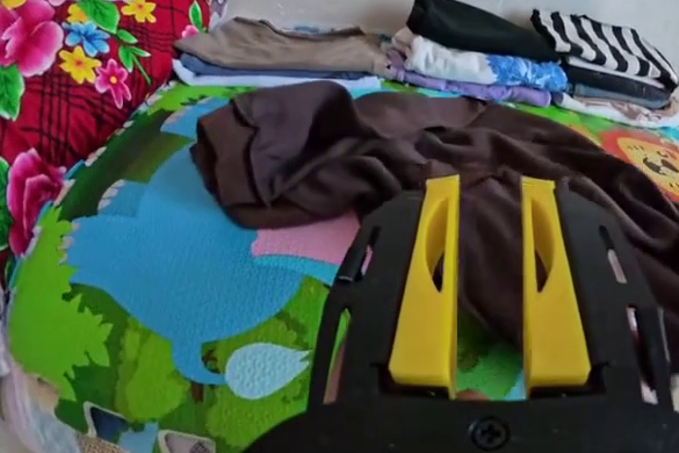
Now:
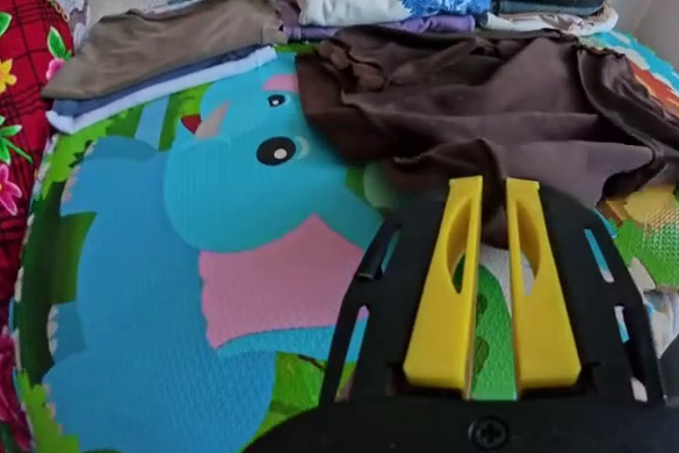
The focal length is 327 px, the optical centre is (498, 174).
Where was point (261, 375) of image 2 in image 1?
[283, 288]
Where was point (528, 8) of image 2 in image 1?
[601, 95]
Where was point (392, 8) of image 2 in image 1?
[482, 71]
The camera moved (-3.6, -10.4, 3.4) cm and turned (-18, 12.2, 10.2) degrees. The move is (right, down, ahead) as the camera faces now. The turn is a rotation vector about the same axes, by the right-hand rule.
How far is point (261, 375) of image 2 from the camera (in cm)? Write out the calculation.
Match in image 1: (283, 288)
Lens distortion: too large to triangulate
Depth by eye ≈ 20.3 cm
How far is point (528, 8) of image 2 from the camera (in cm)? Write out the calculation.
Match in image 1: (601, 95)
Lens distortion: too large to triangulate
Depth by eye ≈ 80.2 cm
